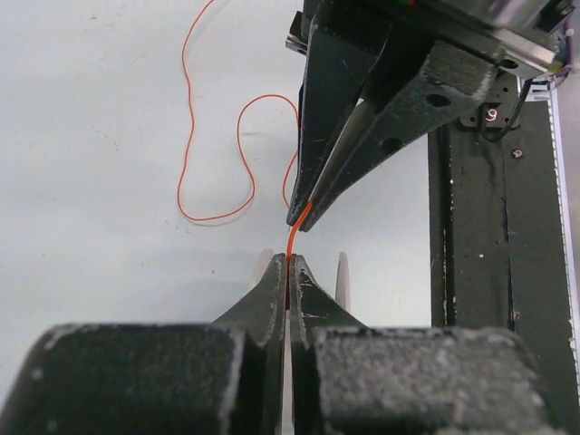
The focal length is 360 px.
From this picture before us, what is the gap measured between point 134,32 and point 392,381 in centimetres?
58.9

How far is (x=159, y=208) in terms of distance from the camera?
0.436 metres

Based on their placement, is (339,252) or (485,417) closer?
(485,417)

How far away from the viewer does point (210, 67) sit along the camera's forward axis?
47.3cm

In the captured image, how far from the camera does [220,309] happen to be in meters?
0.405

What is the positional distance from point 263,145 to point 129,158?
175 millimetres

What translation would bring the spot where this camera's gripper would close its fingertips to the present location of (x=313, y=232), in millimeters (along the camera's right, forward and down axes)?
(25, 266, -3)

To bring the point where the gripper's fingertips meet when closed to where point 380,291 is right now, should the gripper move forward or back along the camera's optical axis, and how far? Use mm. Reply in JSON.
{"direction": "forward", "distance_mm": 247}

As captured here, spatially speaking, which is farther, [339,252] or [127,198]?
[127,198]

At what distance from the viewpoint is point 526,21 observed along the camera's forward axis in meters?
0.099

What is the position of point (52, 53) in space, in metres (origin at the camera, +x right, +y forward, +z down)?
(-0.343, 0.498, -0.238)

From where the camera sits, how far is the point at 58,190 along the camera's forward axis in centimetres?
45.2

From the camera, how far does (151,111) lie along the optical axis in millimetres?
466

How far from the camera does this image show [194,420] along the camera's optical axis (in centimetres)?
3.0

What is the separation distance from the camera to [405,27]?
10.3cm

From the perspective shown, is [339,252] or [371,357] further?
[339,252]

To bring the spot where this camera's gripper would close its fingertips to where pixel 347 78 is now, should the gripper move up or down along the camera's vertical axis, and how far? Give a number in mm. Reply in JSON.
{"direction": "up", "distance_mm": 66}

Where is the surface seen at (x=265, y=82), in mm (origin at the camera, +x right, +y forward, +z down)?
(-36, 462, -180)

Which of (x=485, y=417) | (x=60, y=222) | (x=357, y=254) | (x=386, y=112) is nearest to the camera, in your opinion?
(x=485, y=417)

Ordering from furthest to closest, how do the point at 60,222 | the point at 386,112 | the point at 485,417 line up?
the point at 60,222
the point at 386,112
the point at 485,417

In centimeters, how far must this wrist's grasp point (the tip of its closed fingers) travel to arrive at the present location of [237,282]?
27.3

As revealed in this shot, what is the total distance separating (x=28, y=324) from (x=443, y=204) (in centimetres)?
51.2

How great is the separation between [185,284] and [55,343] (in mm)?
399

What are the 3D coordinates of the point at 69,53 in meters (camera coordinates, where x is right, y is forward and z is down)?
(-0.317, 0.496, -0.237)

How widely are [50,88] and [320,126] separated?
50.8cm

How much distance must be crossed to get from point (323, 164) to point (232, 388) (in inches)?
5.32

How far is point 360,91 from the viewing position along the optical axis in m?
0.128
